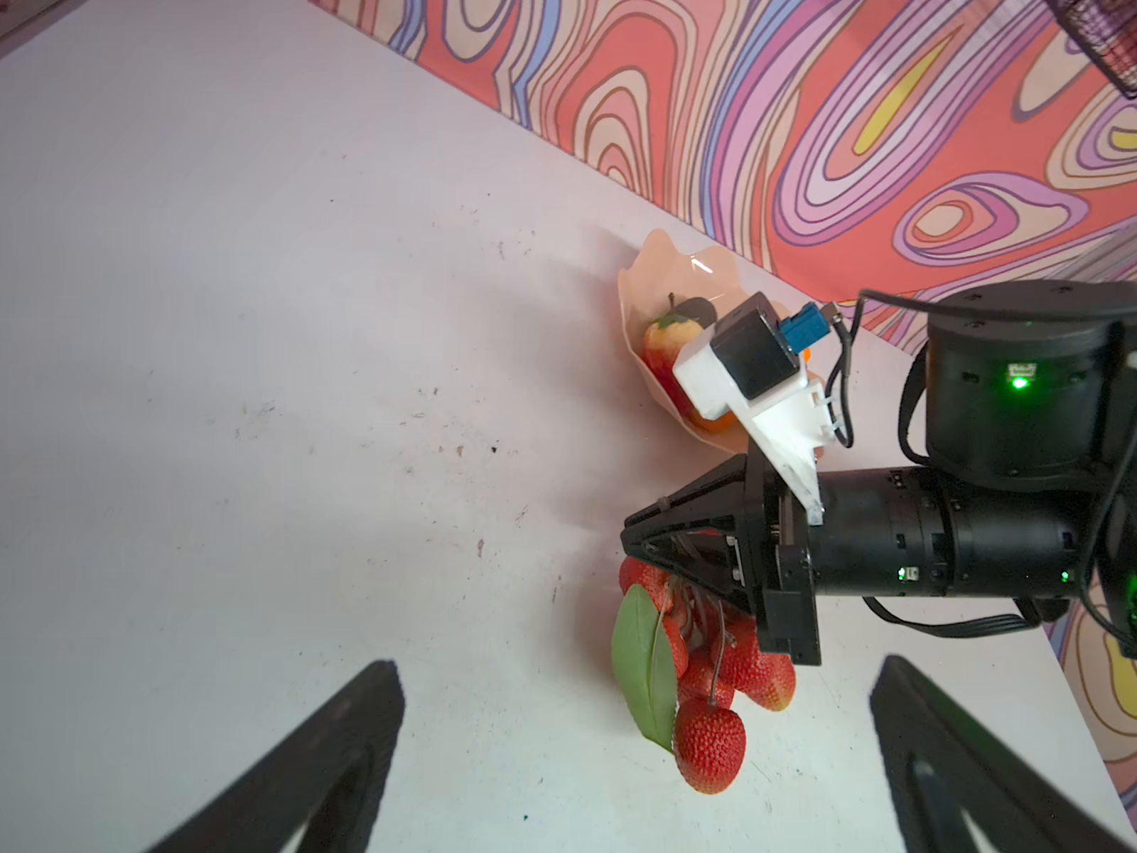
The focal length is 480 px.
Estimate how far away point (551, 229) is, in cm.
49.7
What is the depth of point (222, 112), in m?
0.353
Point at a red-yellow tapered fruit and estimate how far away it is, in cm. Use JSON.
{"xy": [708, 736], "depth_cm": 25.0}
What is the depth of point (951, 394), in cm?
19.8
